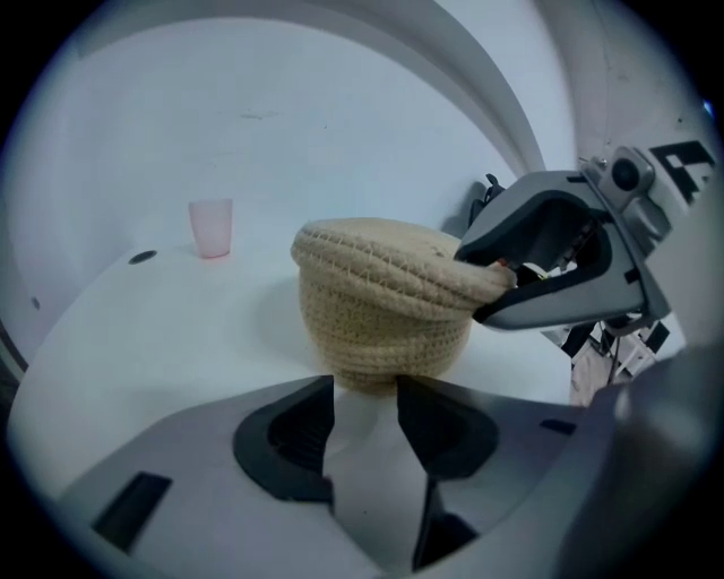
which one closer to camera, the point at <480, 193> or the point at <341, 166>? The point at <341, 166>.
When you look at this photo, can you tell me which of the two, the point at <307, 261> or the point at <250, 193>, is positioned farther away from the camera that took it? The point at <250, 193>.
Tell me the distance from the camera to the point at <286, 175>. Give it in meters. About 0.35 metres.
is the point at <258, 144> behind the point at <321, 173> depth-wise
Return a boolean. False
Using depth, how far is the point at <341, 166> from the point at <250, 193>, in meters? About 0.24 metres.
